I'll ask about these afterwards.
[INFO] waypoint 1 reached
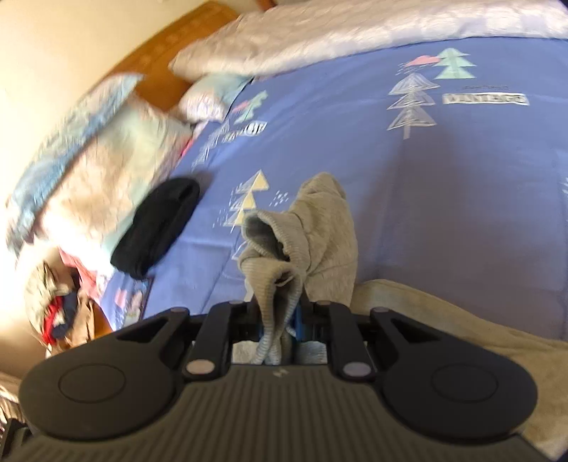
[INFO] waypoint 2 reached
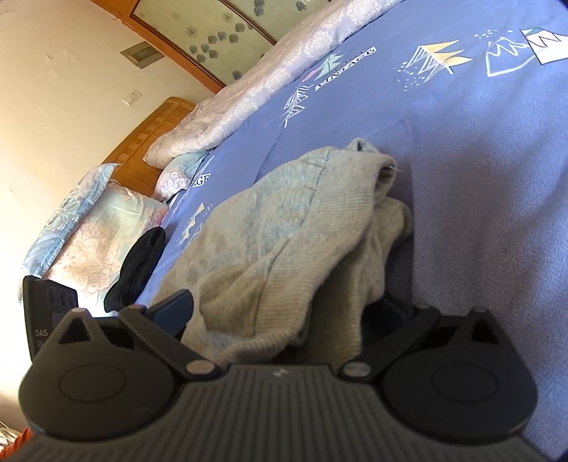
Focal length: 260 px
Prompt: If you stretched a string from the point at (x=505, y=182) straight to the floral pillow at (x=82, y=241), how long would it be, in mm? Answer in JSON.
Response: {"result_mm": 1056}

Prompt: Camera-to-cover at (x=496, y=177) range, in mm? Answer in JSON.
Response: {"result_mm": 113}

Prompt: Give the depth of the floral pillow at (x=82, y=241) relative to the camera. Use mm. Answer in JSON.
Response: {"result_mm": 757}

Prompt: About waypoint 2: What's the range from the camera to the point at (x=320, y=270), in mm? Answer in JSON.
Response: {"result_mm": 96}

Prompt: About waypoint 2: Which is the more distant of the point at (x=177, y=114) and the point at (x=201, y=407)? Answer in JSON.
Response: {"result": "point at (x=177, y=114)"}

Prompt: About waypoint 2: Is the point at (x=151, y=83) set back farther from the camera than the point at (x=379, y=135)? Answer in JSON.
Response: {"result": true}

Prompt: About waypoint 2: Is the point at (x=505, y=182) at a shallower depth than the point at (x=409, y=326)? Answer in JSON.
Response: {"result": false}

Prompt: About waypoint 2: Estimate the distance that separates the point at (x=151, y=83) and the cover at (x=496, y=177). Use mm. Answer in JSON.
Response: {"result_mm": 2260}

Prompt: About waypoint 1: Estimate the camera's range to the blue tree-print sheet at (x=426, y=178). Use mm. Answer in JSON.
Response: {"result_mm": 309}

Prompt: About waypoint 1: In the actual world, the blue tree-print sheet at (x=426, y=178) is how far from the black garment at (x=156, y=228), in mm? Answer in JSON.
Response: {"result_mm": 536}

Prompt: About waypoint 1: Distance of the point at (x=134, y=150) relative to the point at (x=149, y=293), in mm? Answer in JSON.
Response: {"result_mm": 476}

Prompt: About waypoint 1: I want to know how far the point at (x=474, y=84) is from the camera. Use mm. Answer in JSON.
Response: {"result_mm": 332}

